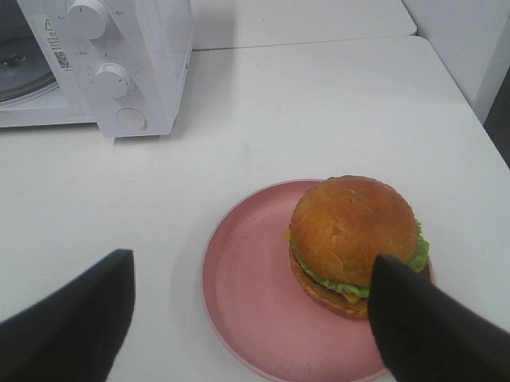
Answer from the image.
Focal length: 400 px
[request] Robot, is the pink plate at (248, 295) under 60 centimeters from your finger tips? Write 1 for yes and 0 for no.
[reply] 1
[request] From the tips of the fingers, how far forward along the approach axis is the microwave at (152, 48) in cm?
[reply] ~38.7 centimeters
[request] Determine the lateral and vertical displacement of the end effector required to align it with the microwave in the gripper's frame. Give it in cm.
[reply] left by 11.1 centimeters / up by 4.6 centimeters
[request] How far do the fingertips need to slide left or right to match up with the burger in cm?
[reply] right by 7.9 centimeters
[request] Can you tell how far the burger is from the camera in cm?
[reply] ~30.7 centimeters
